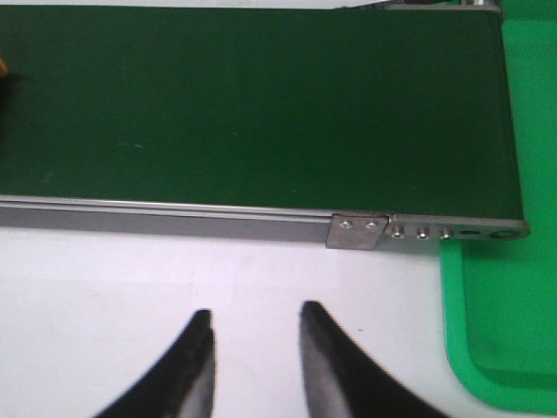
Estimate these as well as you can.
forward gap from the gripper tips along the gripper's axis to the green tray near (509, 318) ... 163mm
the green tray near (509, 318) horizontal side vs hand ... right
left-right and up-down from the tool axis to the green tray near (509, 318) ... right by 167mm, then down by 101mm
